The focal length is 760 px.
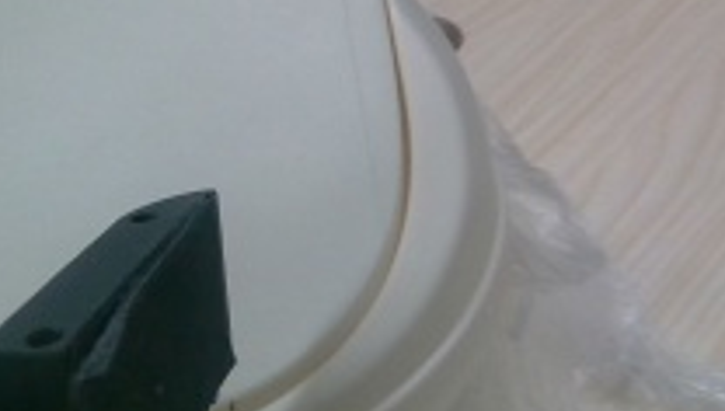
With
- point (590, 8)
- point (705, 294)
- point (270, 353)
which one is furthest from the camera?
point (590, 8)

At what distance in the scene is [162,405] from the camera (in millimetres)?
78

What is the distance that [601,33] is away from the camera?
41.8cm

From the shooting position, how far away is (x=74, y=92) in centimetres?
13.8

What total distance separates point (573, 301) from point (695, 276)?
0.101 m

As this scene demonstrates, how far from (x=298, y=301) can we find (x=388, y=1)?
58mm

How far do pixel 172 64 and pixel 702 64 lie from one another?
33.4 centimetres

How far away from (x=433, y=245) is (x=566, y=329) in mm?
105

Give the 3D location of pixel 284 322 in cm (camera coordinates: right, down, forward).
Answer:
(-1.2, 1.9, 12.6)

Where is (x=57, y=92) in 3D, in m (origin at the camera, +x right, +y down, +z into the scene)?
(-0.054, -0.020, 0.138)

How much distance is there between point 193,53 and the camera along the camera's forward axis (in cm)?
13.8

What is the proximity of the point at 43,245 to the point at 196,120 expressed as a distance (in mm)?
33

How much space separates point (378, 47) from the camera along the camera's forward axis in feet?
0.450

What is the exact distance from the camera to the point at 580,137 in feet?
1.188

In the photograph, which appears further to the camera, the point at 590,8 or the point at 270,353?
the point at 590,8

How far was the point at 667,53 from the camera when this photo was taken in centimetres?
39.7

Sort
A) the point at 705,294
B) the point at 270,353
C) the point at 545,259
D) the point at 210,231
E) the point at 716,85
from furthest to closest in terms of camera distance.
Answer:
the point at 716,85 → the point at 705,294 → the point at 545,259 → the point at 270,353 → the point at 210,231

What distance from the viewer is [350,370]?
0.124 m

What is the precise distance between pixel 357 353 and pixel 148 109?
57 millimetres

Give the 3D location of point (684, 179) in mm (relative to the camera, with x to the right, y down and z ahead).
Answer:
(148, -12, 334)

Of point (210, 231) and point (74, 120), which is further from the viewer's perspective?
point (74, 120)

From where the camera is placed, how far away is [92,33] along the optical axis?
0.140 meters

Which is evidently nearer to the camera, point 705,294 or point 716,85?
point 705,294
